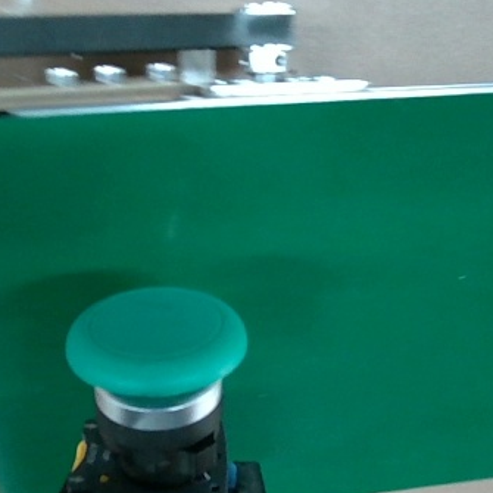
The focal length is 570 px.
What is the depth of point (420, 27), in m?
0.230
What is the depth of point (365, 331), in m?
0.195
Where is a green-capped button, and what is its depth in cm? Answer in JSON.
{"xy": [156, 343], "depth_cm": 12.6}
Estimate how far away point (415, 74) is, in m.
0.237
